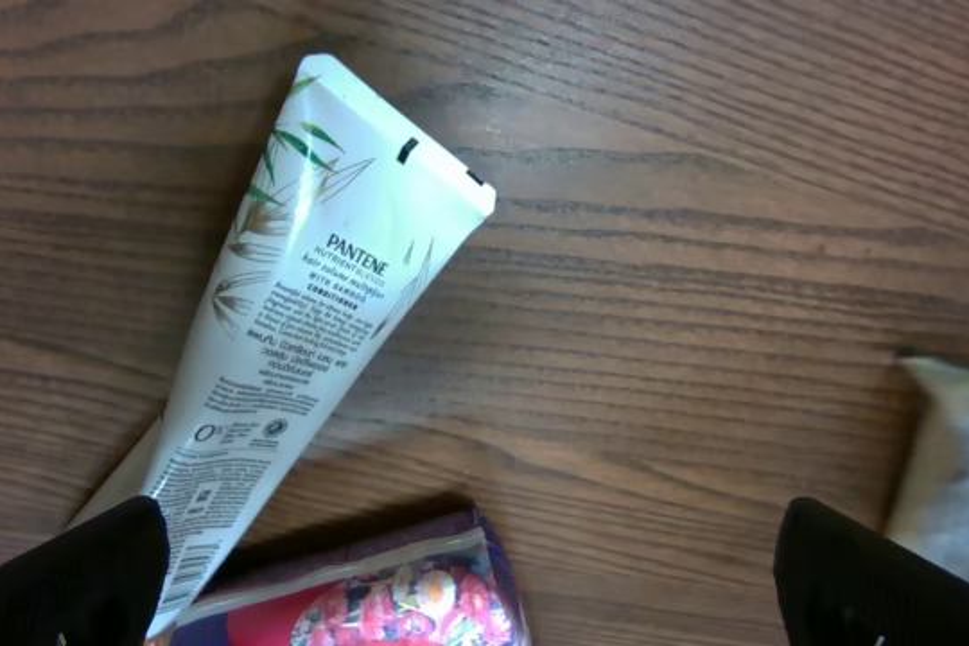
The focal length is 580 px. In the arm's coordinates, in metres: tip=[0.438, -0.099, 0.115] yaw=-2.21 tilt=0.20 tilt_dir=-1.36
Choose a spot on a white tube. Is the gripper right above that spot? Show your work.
White tube: at (363, 207)
Spot straight below the gripper: (415, 316)
Error right in the picture ≈ -0.016 m
Error up in the picture ≈ 0.042 m
Picture right, in the arm's axes = (cos(yaw), sin(yaw)) = (cos(-2.21), sin(-2.21)) = (-0.597, -0.803)
Picture up, in the arm's axes = (-sin(yaw), cos(yaw)) = (0.803, -0.597)
Move = error right × picture right + error up × picture up = -0.016 × (-0.597, -0.803) + 0.042 × (0.803, -0.597) = (0.043, -0.012) m
Target = tip + move = (0.438, -0.099) + (0.043, -0.012) = (0.481, -0.111) m
Distance to move = √(0.043² + (-0.012)²) = 0.045 m
Lined up (within 0.02 m)? 0.045 ≥ 0.02, so no
